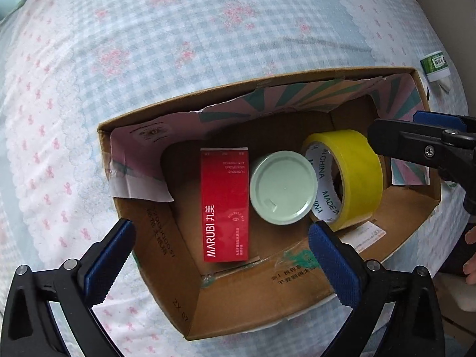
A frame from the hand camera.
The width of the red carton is 4.0 centimeters.
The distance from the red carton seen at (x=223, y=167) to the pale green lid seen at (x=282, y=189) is 5.8 centimeters.
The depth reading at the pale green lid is 17.9 centimeters.
